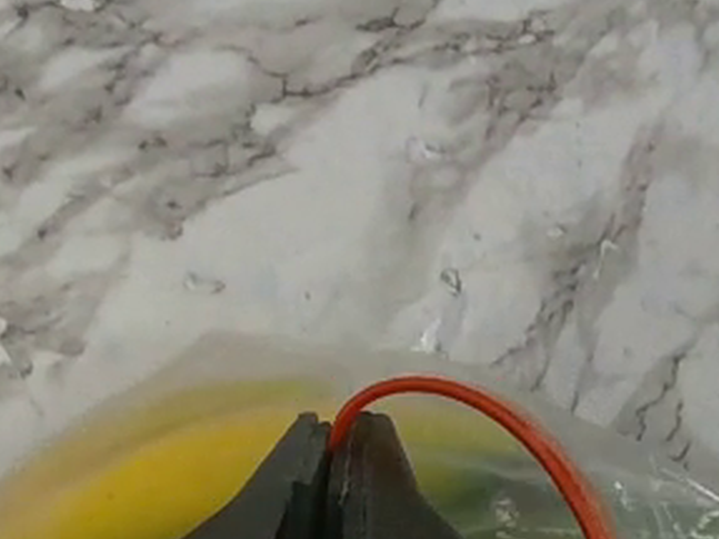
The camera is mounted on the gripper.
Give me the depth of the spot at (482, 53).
It's roughly 345 millimetres from the lens.
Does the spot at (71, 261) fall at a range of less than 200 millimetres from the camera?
no
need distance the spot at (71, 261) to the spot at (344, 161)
Just about 92 millimetres.
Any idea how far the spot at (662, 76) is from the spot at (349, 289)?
My estimate is 144 millimetres.
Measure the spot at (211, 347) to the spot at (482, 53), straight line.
My estimate is 140 millimetres.
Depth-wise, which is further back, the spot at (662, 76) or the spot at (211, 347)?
It's the spot at (662, 76).
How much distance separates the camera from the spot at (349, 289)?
Depth: 311 millimetres.
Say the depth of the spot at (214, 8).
332 millimetres or so.
